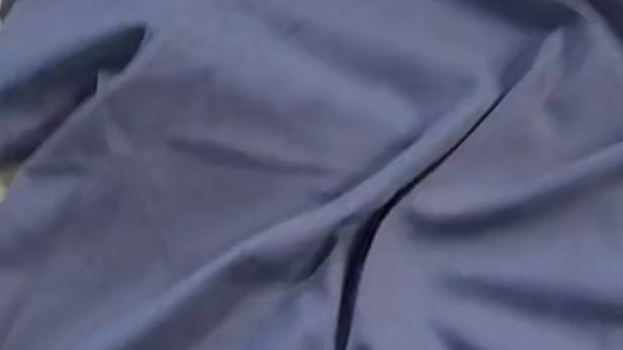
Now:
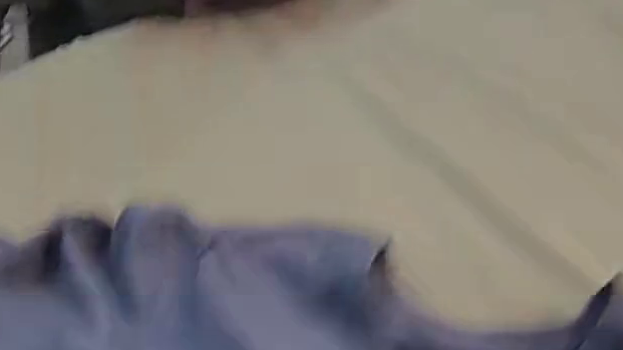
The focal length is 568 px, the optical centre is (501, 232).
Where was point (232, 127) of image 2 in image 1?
out of view
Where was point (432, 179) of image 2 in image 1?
out of view
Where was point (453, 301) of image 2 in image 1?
out of view
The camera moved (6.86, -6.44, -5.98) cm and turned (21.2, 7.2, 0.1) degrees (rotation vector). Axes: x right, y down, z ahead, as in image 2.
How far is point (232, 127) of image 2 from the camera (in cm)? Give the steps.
In image 1: out of view, so can't triangulate
Depth ≈ 43.6 cm
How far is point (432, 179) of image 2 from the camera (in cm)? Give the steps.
In image 1: out of view, so can't triangulate
Depth ≈ 42.8 cm
